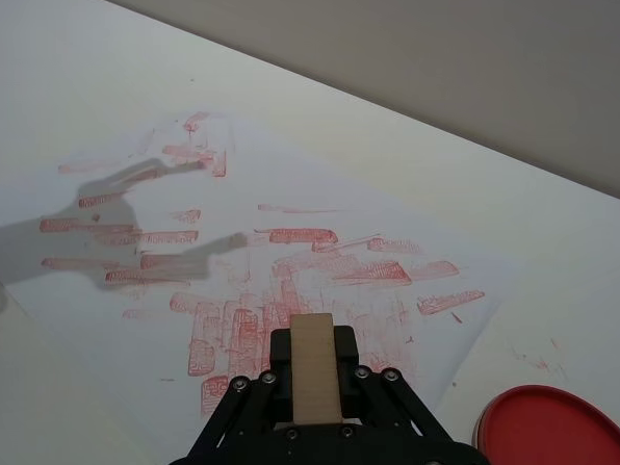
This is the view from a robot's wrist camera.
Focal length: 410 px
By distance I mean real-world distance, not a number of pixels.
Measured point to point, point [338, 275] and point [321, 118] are 175 mm apart.
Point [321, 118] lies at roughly 355 mm from the camera.
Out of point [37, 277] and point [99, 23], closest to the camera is point [37, 277].
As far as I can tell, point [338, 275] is 231 mm from the camera.
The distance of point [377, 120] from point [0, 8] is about 480 mm.
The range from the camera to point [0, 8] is 485 mm.
